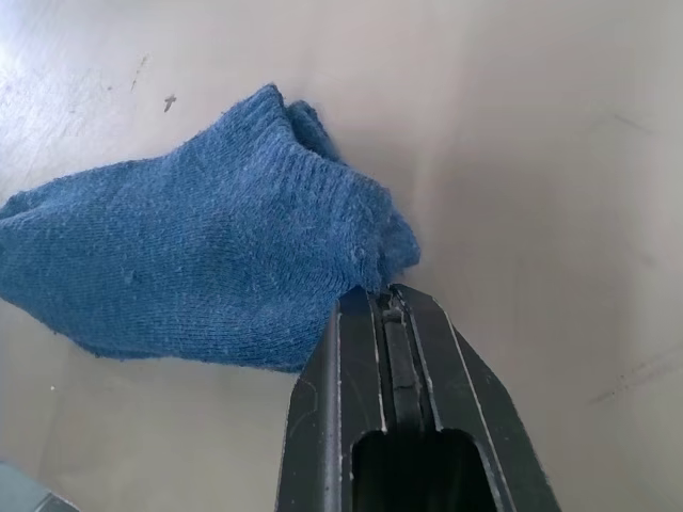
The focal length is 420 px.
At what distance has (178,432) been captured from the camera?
0.150 metres

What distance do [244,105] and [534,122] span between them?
85 mm

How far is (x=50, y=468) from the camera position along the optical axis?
0.592ft

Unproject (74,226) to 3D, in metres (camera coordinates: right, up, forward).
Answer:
(-0.091, 0.010, 0.145)

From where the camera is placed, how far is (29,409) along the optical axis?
0.643 feet

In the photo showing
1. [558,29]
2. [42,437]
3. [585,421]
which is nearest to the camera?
[585,421]

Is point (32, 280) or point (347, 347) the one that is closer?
point (347, 347)

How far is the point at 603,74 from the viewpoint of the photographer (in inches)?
4.61

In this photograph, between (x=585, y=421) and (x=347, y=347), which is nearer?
(x=347, y=347)

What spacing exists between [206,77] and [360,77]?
83 millimetres

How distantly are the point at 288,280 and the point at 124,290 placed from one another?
0.066 m

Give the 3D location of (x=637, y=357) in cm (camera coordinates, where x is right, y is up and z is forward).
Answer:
(7.1, -2.4, 9.8)

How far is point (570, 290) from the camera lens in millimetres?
106

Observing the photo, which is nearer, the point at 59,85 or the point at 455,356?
the point at 455,356

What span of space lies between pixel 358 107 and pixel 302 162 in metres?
0.052

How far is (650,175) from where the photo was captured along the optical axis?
10.6 centimetres

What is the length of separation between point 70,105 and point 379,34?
19.1 cm

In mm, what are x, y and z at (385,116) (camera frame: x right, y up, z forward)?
(17, 47, 142)

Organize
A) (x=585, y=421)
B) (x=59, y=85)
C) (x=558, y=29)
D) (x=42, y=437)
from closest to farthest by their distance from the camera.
(x=585, y=421)
(x=558, y=29)
(x=42, y=437)
(x=59, y=85)

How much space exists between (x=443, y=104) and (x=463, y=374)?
0.324ft

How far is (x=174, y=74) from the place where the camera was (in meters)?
0.206

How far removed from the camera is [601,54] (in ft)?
0.390

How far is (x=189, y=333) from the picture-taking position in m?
0.122
